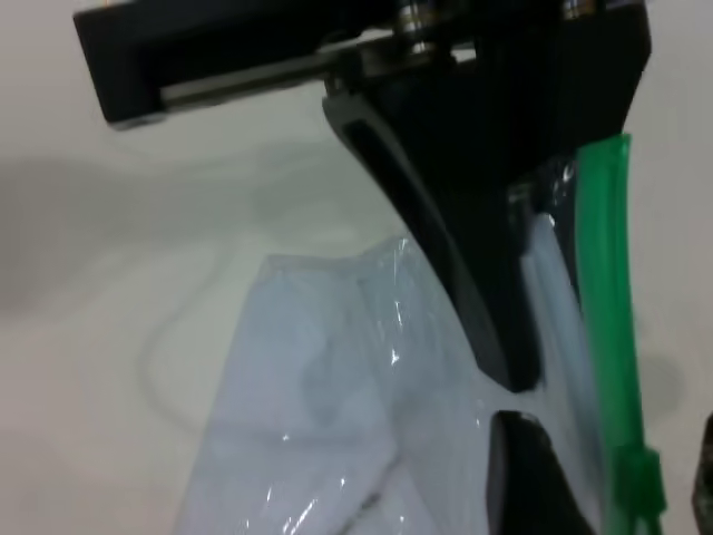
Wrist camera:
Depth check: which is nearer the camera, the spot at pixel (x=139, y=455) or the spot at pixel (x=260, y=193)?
In the depth comparison of the spot at pixel (x=139, y=455) and the spot at pixel (x=260, y=193), the closer one is the spot at pixel (x=139, y=455).
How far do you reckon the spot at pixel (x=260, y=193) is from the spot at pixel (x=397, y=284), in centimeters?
Measured point to point, the spot at pixel (x=260, y=193) and the spot at pixel (x=397, y=284) are 9.5 centimeters apart.
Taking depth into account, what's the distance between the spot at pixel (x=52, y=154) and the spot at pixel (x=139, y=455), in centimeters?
The spot at pixel (x=139, y=455) lies at a distance from the spot at pixel (x=52, y=154) of about 20.2 centimeters.
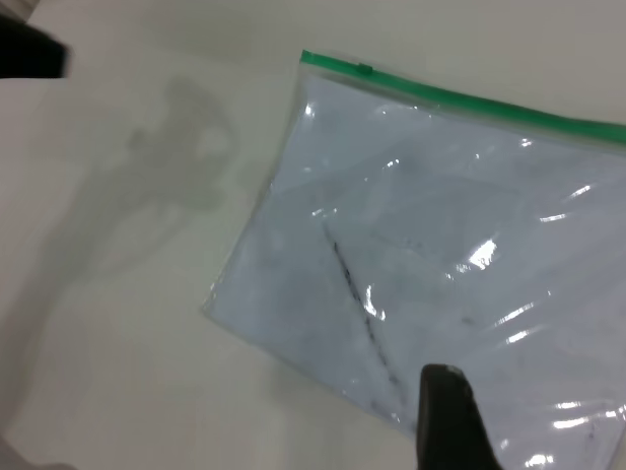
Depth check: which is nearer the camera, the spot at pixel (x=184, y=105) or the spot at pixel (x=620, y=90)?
In the depth comparison of the spot at pixel (x=184, y=105) and the spot at pixel (x=620, y=90), the closer one is the spot at pixel (x=620, y=90).
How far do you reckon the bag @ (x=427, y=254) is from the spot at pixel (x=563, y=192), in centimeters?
Measured point to point, the bag @ (x=427, y=254) and the spot at pixel (x=563, y=192) are 9.2 centimeters apart.
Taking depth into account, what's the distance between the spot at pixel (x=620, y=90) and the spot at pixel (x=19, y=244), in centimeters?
The spot at pixel (x=19, y=244) lies at a distance from the spot at pixel (x=620, y=90) of about 54.5 centimeters.
